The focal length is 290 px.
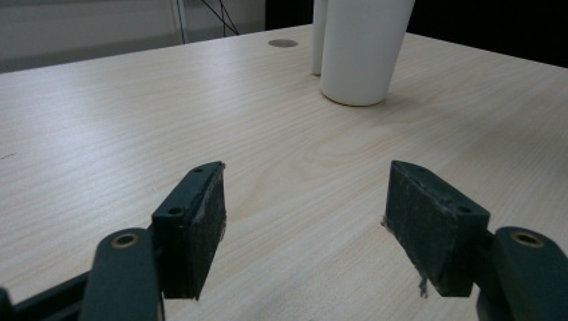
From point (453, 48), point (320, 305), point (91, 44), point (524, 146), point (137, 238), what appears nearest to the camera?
point (137, 238)

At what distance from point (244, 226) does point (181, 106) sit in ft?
0.537

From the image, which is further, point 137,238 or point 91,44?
point 91,44

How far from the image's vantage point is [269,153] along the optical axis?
0.723 ft

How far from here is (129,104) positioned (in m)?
0.275

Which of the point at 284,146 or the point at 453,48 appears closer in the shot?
the point at 284,146

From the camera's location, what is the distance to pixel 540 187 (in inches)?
7.78

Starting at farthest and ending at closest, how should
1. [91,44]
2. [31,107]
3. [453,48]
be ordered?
[91,44]
[453,48]
[31,107]

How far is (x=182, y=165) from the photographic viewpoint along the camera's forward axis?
205 mm

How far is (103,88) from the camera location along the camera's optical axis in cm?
30.3

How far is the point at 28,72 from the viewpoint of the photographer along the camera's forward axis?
0.333m

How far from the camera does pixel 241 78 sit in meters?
0.339

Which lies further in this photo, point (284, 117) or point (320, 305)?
point (284, 117)

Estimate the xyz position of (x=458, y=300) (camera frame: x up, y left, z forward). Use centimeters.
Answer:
(-6.2, -7.7, 12.8)

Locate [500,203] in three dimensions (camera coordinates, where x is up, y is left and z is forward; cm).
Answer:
(-2.8, -13.8, 18.3)

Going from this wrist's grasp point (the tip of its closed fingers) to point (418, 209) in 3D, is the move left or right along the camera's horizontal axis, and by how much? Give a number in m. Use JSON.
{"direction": "right", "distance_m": 0.029}

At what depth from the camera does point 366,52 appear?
0.824 ft

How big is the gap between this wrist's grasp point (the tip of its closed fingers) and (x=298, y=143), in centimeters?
12.0

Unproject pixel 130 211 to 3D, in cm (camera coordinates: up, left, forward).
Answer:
(-3.0, 8.9, 16.8)

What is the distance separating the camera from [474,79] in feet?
1.183

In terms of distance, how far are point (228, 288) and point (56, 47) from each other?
1.563 meters

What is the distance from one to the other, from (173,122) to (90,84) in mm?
136

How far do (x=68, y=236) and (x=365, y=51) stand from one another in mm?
248

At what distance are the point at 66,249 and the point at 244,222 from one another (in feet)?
0.297

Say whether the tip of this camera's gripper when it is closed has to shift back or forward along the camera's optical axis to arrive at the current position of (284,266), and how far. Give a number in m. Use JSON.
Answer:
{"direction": "forward", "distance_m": 0.030}

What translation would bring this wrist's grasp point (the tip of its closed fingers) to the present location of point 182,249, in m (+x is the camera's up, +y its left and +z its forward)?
(-0.014, 0.034, -0.043)

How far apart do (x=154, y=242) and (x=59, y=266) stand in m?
0.108
